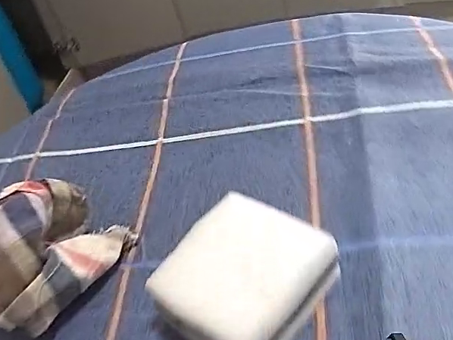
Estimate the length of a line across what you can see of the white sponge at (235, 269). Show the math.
True size ≈ 6.0 cm
Edges: (187, 232), (305, 324)
Apparent size = √((305 - 187)² + (324 - 232)²) = 150 px
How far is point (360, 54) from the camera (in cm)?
29.4
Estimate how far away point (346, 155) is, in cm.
23.7
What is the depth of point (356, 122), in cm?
25.2
